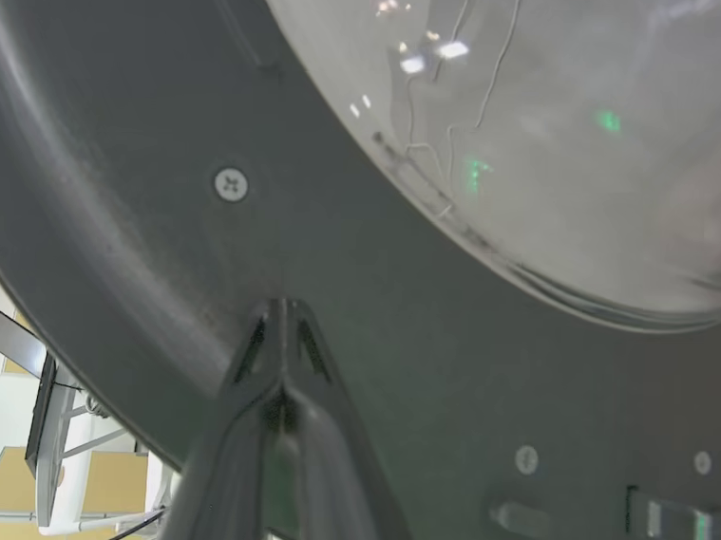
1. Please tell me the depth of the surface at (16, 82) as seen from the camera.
10.1 cm
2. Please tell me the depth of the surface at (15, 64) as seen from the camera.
10.1 cm
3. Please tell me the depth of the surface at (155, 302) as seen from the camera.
10.8 cm
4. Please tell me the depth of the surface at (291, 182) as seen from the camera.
12.9 cm
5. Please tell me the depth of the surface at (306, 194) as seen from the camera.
13.1 cm
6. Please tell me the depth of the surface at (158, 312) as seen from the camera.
10.8 cm
